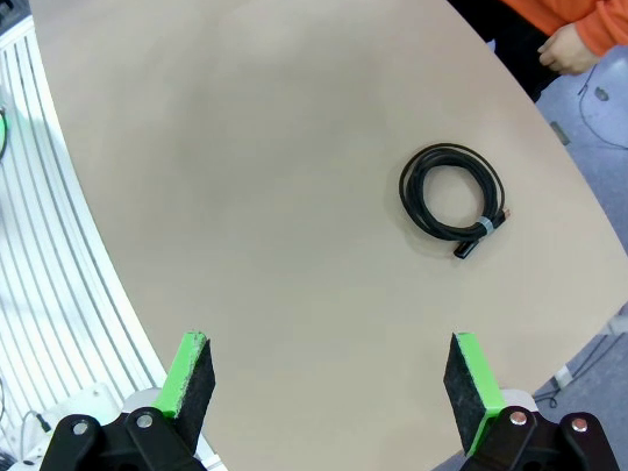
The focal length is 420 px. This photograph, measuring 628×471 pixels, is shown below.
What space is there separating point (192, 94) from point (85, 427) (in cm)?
50.4

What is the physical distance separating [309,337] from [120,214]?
27.4 cm

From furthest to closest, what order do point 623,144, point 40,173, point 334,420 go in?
point 623,144, point 40,173, point 334,420

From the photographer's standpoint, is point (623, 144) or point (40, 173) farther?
point (623, 144)

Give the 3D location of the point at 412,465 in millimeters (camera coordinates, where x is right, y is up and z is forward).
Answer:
(114, -266, 428)

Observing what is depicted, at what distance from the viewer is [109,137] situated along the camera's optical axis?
0.505 m

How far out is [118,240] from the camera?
1.560 feet

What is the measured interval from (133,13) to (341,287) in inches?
20.48

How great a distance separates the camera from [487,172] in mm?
490

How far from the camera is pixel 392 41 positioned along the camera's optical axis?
0.550 meters

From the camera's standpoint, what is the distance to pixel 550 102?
1.568 meters

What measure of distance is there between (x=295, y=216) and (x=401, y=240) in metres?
0.126

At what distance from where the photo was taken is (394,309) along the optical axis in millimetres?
468

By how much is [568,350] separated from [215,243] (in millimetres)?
464

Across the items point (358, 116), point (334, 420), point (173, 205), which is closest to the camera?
point (334, 420)

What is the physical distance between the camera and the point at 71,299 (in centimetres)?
60.0

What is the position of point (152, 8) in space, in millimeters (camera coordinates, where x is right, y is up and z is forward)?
(-249, 353, 556)

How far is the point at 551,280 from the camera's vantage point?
0.482 meters

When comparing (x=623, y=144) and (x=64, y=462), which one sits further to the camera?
(x=623, y=144)

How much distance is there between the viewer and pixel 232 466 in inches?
16.63

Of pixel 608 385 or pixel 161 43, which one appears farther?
pixel 608 385

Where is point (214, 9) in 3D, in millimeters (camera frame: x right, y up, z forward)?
(-148, 337, 555)

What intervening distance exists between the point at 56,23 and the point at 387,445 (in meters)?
0.797
